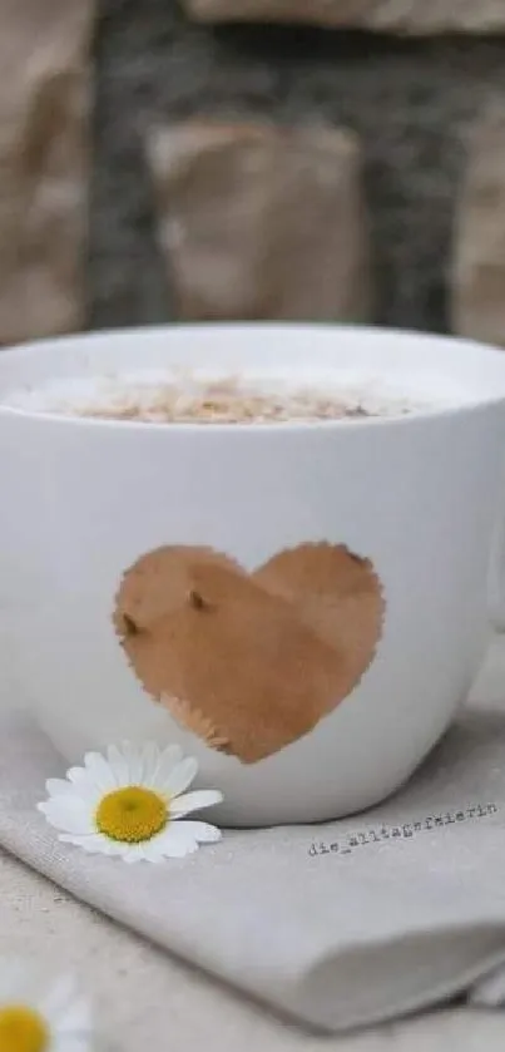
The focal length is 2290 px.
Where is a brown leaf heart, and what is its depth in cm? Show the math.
Location: (249, 640)
Opposite edges: (122, 642), (380, 635)
Apparent size = √((380 - 122)² + (642 - 635)²) = 258 px
Physical size ≈ 4.5 cm
Depth = focal length · physical size / apparent size = 2290 · 4.5 / 258 = 39.9 cm
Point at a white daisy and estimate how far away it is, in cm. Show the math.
Location: (132, 804)
Opposite edges: (38, 804), (219, 803)
Apparent size = √((219 - 38)² + (804 - 803)²) = 181 px
Physical size ≈ 3.2 cm
Depth = focal length · physical size / apparent size = 2290 · 3.2 / 181 = 40.5 cm
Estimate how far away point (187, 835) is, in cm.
39.5
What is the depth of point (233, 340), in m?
0.472
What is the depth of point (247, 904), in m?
0.365
